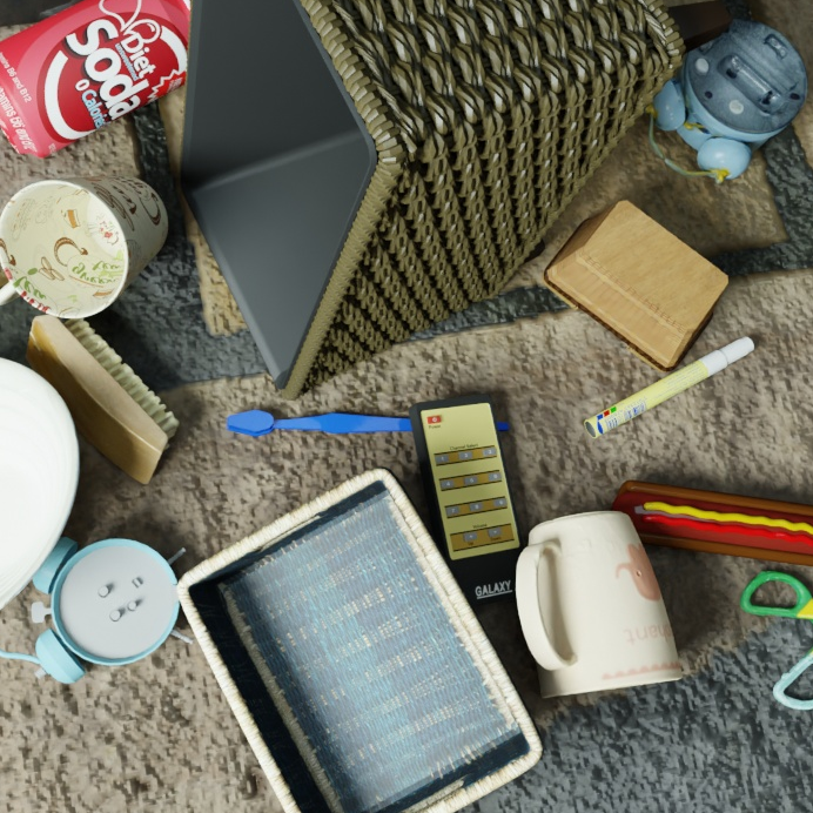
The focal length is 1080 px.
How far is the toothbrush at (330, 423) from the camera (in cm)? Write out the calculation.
Edges: (226, 423), (410, 423)
Actual size across the line of sight ≈ 12.1 cm
Apparent size = 410 - 226 = 184 px
Depth = focal length * actual size / apparent size = 1080 * 12.1 / 184 = 71.0 cm
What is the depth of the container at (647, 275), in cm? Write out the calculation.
Edges: (571, 234), (700, 331)
Actual size across the line of sight ≈ 10.8 cm
Apparent size = sqrt((700 - 571)^2 + (331 - 234)^2) = 161 px
Depth = focal length * actual size / apparent size = 1080 * 10.8 / 161 = 72.4 cm
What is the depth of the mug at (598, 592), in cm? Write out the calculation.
Edges: (566, 515), (612, 689)
Actual size across the line of sight ≈ 10.8 cm
Apparent size = sqrt((612 - 566)^2 + (689 - 515)^2) = 180 px
Depth = focal length * actual size / apparent size = 1080 * 10.8 / 180 = 64.8 cm
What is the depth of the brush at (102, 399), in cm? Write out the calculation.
Edges: (32, 322), (161, 459)
Actual size across the line of sight ≈ 11.9 cm
Apparent size = sqrt((161 - 32)^2 + (459 - 322)^2) = 188 px
Depth = focal length * actual size / apparent size = 1080 * 11.9 / 188 = 68.4 cm
